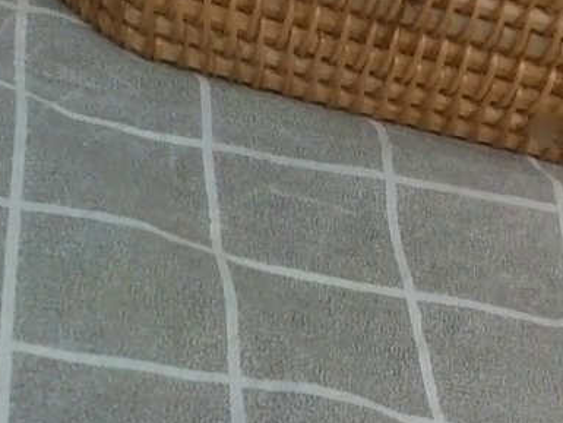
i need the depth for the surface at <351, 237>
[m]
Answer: 0.324
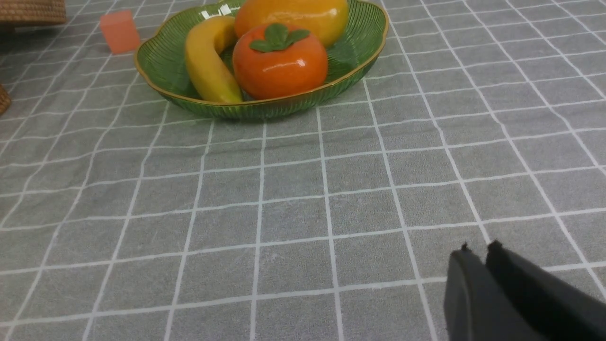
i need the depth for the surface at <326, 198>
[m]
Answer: 0.308
